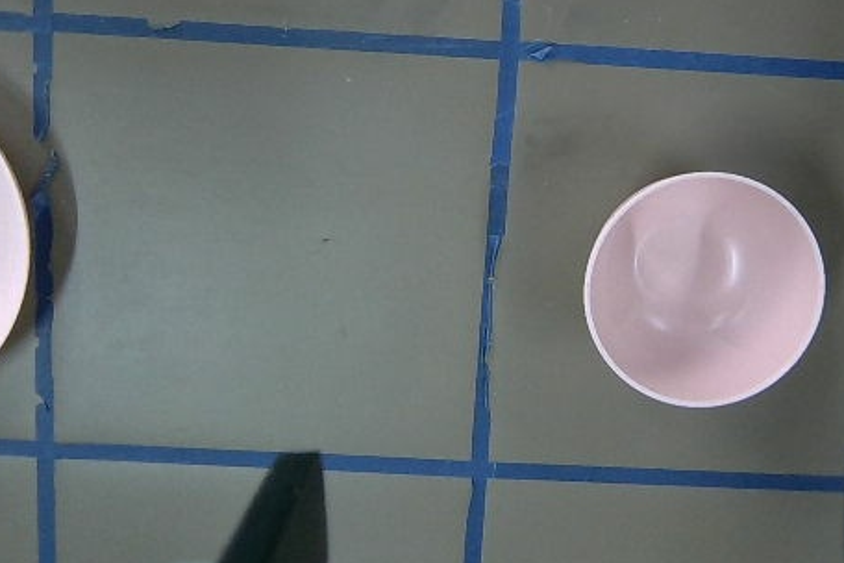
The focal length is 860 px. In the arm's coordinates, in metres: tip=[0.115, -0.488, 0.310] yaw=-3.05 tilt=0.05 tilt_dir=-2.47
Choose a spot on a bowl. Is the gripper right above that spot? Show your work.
Bowl: at (707, 287)
Spot straight below the gripper: (520, 220)
Gap right in the image ≈ 0.103 m
Gap up in the image ≈ -0.040 m
Image right, in the arm's axes = (cos(yaw), sin(yaw)) = (cos(-3.05), sin(-3.05)) = (-0.996, -0.091)
Image up, in the arm's axes = (-sin(yaw), cos(yaw)) = (0.091, -0.996)
Move = gap right * image right + gap up * image up = 0.103 * (-0.996, -0.091) + (-0.040) * (0.091, -0.996) = (-0.106, 0.030) m
New position = tip + move = (0.115, -0.488) + (-0.106, 0.030) = (0.009, -0.458) m
Distance to move = sqrt((-0.106)^2 + 0.030^2) = 0.110 m
Lined up (within 0.02 m)? 0.110 >= 0.02, so no
